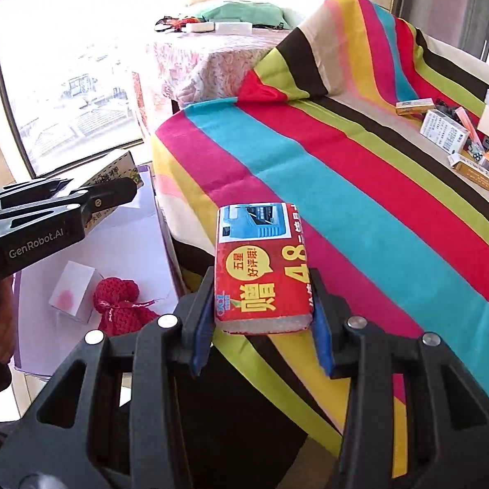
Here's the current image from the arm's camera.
Operator: Which edge of the photo, right or left, is the thin yellow-edged box @ (x=469, y=169) nearer to?
Robot: Right.
Operator: Someone directly in front of the camera, looking back at it, wants to face the white medicine box @ (x=77, y=282). Should they turn right or left?
Robot: Right.
